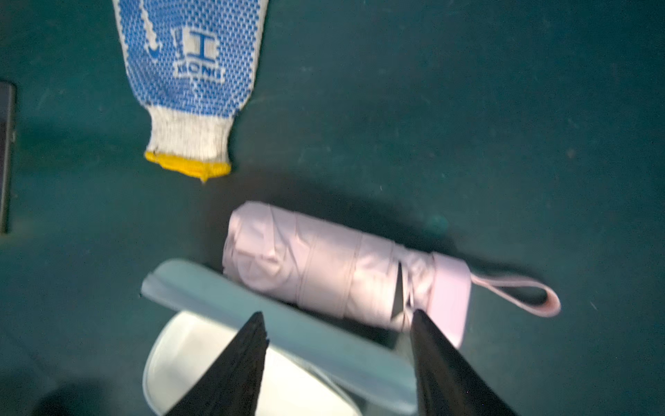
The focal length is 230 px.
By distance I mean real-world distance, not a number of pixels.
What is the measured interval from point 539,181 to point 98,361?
1.382ft

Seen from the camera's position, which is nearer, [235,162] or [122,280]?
[235,162]

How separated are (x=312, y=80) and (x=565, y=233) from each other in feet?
0.668

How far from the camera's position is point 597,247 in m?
0.157

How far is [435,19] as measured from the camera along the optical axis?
0.517 ft

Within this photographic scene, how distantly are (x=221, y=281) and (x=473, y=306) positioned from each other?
17.9 centimetres

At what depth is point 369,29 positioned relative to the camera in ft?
0.540

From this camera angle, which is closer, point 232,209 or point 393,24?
point 393,24

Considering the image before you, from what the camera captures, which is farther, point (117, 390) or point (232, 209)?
point (117, 390)

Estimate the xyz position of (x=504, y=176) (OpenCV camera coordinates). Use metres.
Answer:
(0.119, -0.012, 0.161)

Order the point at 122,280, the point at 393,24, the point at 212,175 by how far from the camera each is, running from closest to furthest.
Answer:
the point at 393,24
the point at 212,175
the point at 122,280

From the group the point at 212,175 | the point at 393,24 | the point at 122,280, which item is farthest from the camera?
the point at 122,280

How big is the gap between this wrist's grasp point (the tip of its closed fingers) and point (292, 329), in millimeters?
56

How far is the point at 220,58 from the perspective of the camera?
172 mm

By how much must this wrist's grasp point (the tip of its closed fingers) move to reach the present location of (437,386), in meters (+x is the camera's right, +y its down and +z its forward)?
(0.033, 0.006, -0.021)

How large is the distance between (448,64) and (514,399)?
0.765 ft

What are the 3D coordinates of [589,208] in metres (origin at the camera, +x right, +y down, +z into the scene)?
(0.172, 0.008, 0.155)

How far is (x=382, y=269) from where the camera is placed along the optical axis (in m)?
0.144

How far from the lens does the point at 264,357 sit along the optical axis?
9.7 cm

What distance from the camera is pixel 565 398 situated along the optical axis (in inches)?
6.63

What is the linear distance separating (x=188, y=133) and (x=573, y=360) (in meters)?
0.324

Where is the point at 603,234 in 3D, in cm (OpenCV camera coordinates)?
(18.1, 2.4, 15.6)

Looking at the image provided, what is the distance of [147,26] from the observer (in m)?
0.184

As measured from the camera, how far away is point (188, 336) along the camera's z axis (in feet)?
0.616

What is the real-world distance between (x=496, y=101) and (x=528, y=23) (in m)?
0.047

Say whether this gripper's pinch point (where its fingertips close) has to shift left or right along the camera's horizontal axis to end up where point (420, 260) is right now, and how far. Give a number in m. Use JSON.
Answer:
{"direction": "right", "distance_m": 0.056}

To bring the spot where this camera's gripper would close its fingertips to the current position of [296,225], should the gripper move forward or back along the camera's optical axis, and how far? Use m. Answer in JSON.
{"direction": "forward", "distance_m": 0.057}
